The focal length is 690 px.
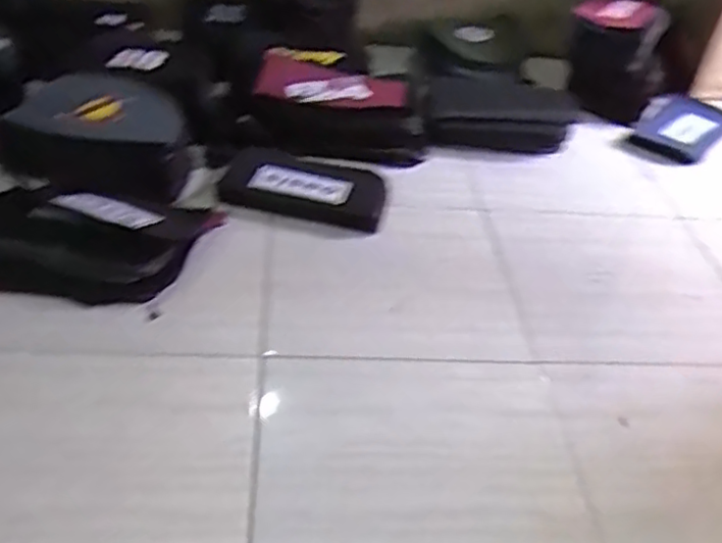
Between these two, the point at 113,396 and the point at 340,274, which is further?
the point at 340,274

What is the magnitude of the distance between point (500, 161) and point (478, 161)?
0.158 feet

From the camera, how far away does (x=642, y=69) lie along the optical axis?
5.252ft

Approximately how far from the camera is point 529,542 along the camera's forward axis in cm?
78.9

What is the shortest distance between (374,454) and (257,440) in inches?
5.82

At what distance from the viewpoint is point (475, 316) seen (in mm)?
1080

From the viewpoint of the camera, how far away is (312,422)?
2.931 feet

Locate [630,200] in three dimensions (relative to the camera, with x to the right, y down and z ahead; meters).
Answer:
(0.538, -0.141, 1.377)

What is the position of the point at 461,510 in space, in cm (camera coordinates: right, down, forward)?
(11.9, 28.4, 82.0)

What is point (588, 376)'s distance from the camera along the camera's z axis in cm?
102.4

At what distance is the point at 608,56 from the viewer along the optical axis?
5.256ft

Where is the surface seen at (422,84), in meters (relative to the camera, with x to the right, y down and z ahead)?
(0.127, -0.384, 1.417)

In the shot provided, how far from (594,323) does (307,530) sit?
595 millimetres

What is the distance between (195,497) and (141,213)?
52.2cm

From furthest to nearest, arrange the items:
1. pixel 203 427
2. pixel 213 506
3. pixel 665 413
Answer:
pixel 665 413
pixel 203 427
pixel 213 506

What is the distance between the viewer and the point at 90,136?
4.092ft

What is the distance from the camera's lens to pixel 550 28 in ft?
5.812

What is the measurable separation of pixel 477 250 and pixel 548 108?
800mm

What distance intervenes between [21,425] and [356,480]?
1.377 feet

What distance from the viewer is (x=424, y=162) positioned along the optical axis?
1.401m

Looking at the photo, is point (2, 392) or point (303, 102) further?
point (303, 102)

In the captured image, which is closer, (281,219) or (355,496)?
(355,496)

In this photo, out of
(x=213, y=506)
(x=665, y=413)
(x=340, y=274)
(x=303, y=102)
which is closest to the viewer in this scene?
(x=213, y=506)
